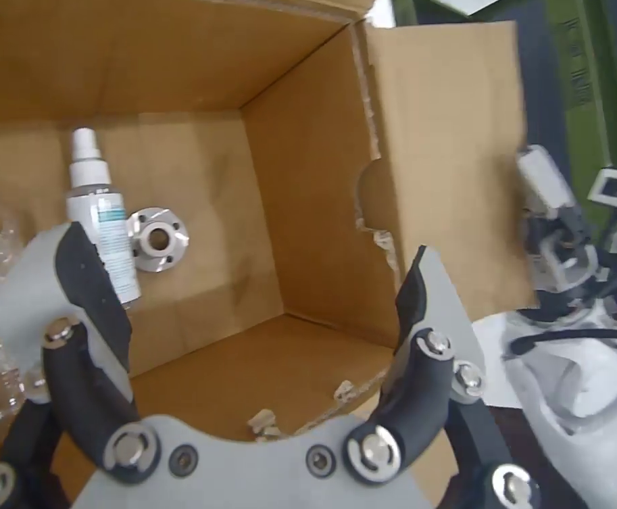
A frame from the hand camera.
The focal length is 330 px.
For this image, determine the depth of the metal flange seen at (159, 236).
Roughly 24.1 cm.

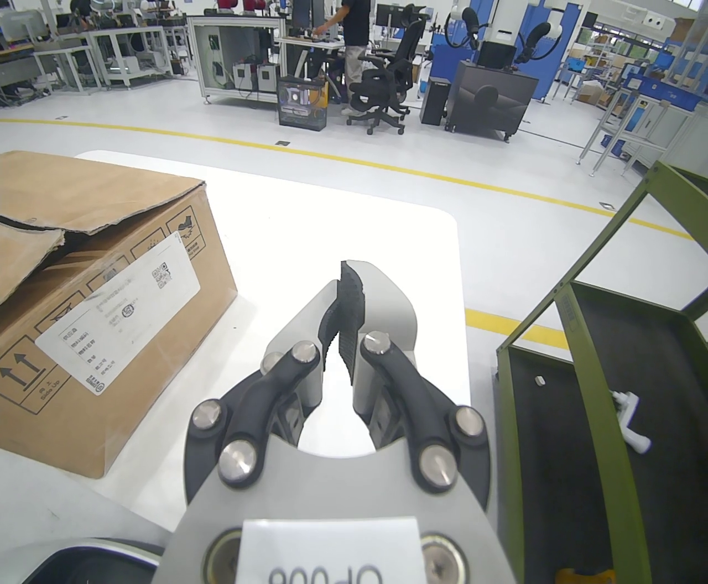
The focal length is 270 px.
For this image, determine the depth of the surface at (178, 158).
Roughly 206.5 cm.

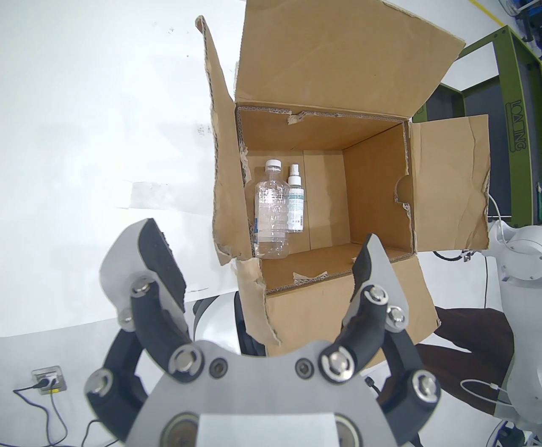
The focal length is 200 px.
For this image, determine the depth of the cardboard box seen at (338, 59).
Roughly 22.0 cm.

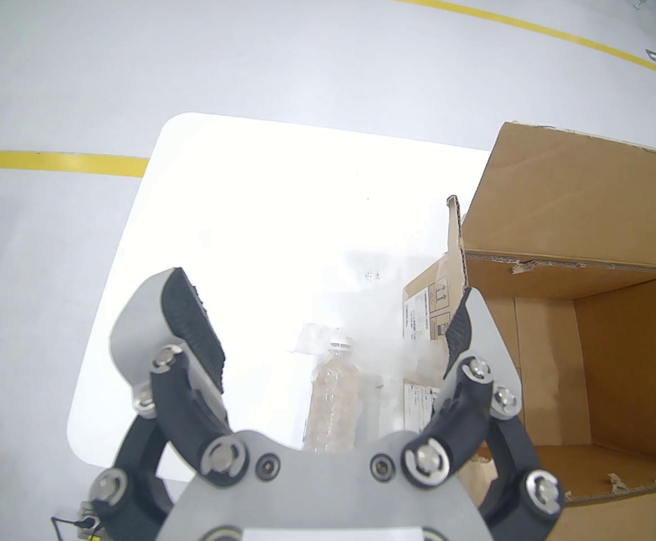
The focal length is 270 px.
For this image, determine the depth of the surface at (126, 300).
Roughly 39.8 cm.

